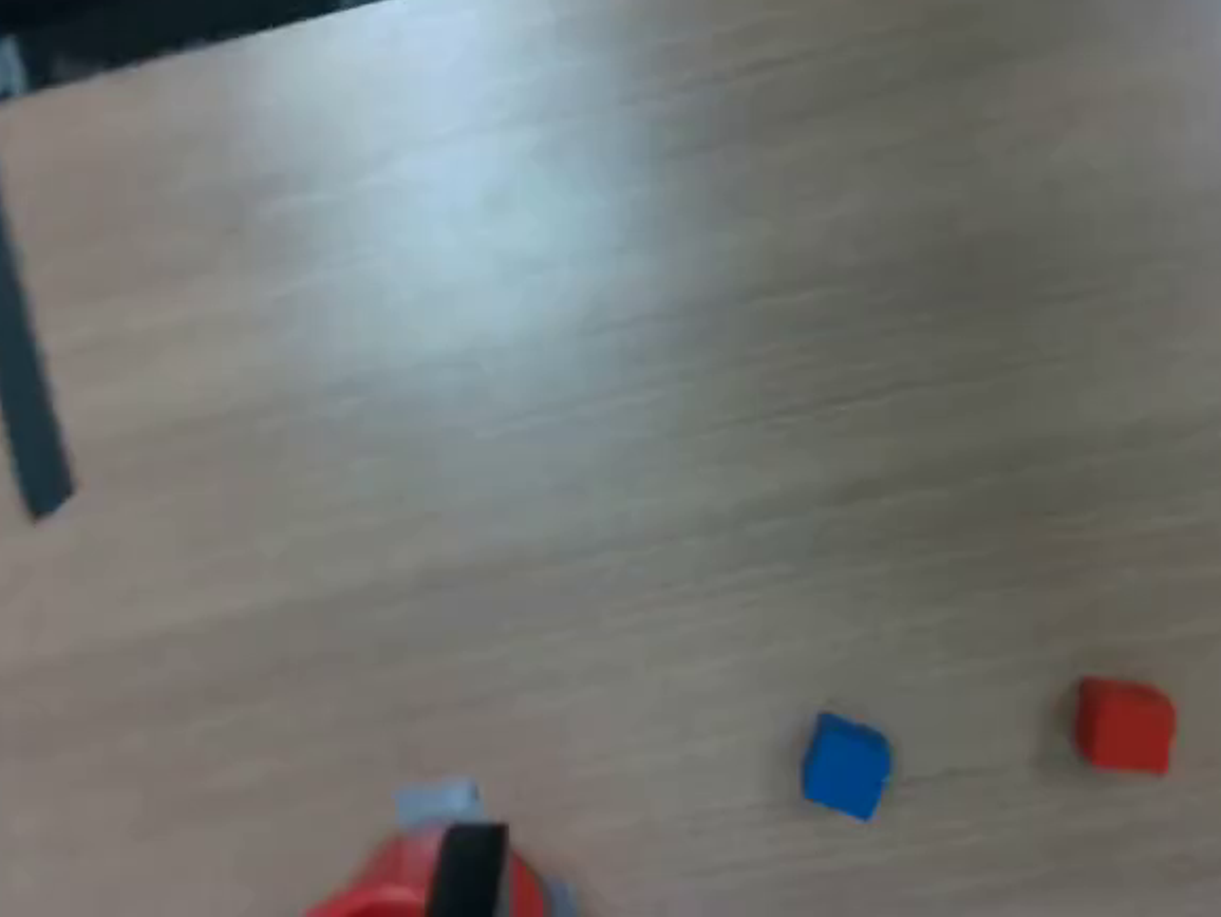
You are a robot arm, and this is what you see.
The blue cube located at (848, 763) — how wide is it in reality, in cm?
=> 2.8 cm.
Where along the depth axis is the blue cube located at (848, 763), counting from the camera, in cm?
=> 45.8 cm.
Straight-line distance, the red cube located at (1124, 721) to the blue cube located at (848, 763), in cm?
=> 9.5 cm.
